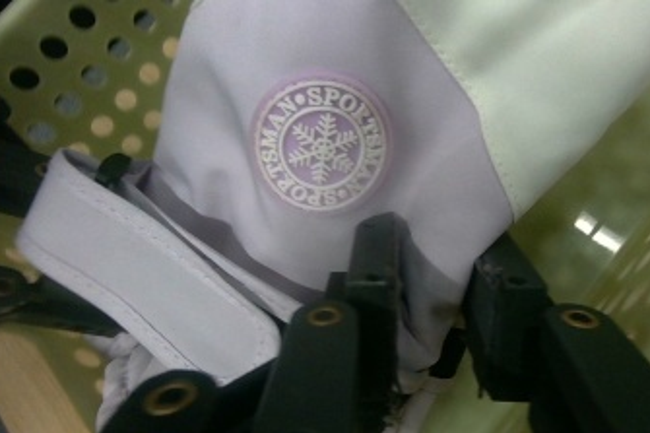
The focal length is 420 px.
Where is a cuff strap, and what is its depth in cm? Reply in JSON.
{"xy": [140, 270], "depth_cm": 8.7}
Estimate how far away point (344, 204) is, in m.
0.09
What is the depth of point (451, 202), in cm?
8.7
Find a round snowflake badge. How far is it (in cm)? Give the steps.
Position in the image: (321, 144)
Edge pixels: (310, 80), (332, 208)
Span in the image = √((332 − 310)² + (208 − 80)²) = 130 px
Actual span ≈ 2.7 cm
Distance from the camera = focal length × actual span ÷ span in the image = 420 × 2.7 ÷ 130 = 8.7 cm
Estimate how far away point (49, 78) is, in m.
0.16
